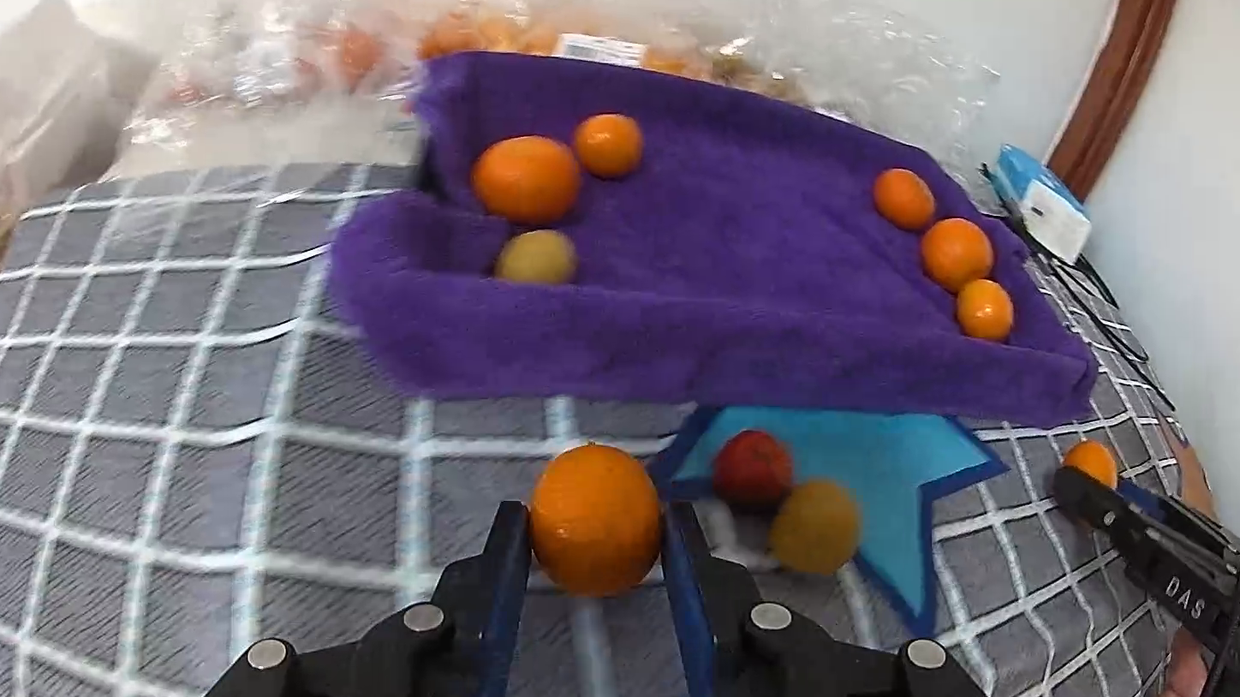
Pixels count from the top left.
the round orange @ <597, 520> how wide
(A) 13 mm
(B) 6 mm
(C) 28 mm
(C)

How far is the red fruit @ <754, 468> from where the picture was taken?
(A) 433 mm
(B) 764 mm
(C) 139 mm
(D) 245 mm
(C)

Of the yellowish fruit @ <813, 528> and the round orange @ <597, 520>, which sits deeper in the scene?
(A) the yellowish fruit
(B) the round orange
(A)

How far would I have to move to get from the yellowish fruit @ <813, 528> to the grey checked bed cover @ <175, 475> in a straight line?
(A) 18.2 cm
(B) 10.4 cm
(A)

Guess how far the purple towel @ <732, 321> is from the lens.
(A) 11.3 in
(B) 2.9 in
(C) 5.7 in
(C)

